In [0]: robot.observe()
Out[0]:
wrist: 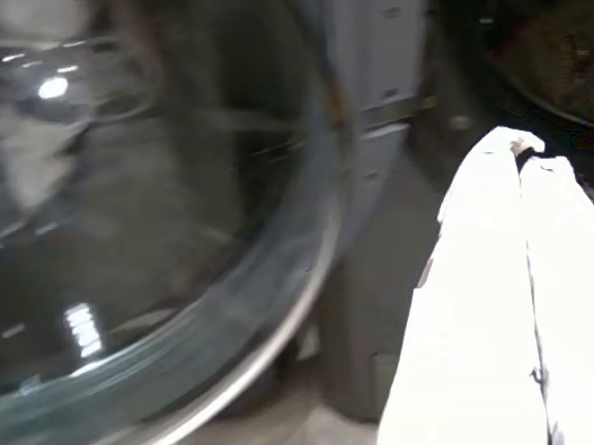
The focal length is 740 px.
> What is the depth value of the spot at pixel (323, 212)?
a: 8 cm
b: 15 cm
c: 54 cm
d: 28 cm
c
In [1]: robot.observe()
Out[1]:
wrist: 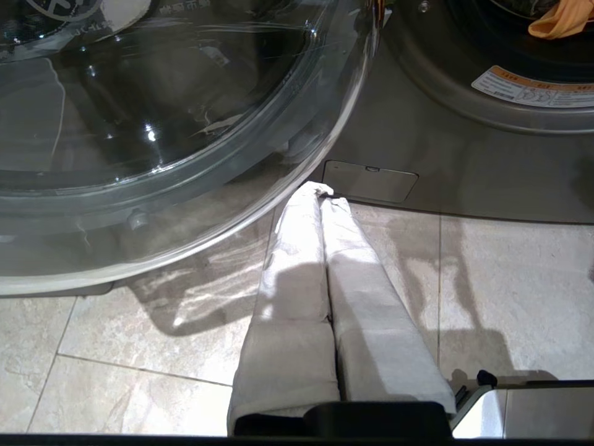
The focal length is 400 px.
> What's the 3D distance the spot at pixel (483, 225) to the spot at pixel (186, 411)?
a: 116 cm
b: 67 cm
b
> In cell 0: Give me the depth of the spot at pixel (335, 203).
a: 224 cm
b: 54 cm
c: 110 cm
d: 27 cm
b
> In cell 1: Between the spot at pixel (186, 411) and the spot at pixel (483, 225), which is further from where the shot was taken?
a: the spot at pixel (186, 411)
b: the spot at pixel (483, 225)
b
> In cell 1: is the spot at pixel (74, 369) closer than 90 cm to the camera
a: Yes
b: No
a
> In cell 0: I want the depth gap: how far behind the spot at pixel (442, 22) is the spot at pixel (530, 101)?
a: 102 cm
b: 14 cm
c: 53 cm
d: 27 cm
b
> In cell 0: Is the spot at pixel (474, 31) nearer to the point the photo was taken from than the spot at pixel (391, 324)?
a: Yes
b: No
a
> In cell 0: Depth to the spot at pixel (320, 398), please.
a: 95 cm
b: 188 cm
a
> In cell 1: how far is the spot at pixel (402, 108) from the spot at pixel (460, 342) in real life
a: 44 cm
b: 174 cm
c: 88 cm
a
